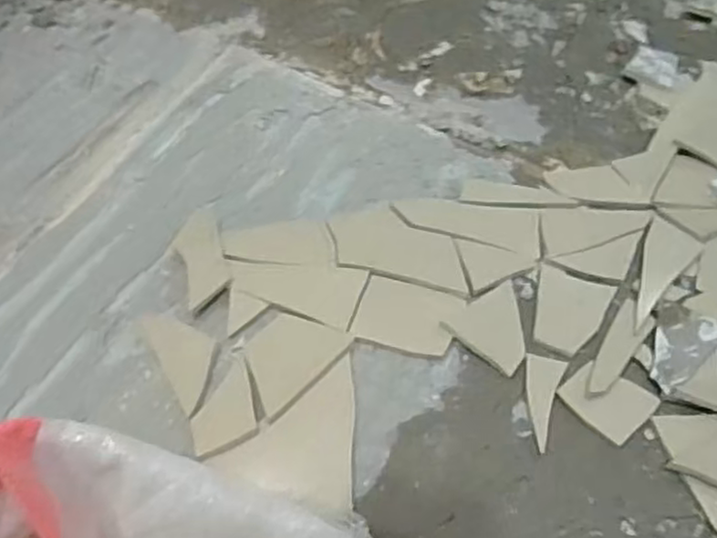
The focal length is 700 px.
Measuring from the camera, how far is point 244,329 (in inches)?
30.42

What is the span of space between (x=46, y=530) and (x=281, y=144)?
23.80 inches

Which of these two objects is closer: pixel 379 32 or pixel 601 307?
pixel 601 307

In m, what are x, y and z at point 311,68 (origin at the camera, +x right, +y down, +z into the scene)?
(-0.067, -0.287, 1.007)

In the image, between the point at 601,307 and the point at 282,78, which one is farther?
the point at 282,78

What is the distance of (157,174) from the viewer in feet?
2.95

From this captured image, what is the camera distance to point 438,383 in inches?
29.55

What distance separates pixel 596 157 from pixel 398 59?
12.45 inches

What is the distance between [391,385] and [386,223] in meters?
0.21

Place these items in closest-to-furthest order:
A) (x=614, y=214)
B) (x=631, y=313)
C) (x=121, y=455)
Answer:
1. (x=121, y=455)
2. (x=631, y=313)
3. (x=614, y=214)

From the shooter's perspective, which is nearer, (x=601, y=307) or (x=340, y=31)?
(x=601, y=307)

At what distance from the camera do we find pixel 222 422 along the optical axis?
2.313 ft

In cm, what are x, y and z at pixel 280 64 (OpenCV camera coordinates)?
(-11.2, -29.4, 101.0)

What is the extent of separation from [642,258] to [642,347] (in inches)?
4.81

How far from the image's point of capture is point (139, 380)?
0.75 metres

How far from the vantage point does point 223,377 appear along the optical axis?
2.421ft

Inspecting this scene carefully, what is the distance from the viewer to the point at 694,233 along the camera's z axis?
2.775 ft

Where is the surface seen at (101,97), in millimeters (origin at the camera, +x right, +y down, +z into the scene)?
(-353, -236, 966)

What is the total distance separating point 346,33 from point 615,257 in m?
0.52

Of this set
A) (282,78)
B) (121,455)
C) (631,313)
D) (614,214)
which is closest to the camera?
(121,455)

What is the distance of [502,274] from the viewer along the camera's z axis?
810 mm

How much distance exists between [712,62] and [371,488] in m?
0.77

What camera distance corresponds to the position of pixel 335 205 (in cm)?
87.4
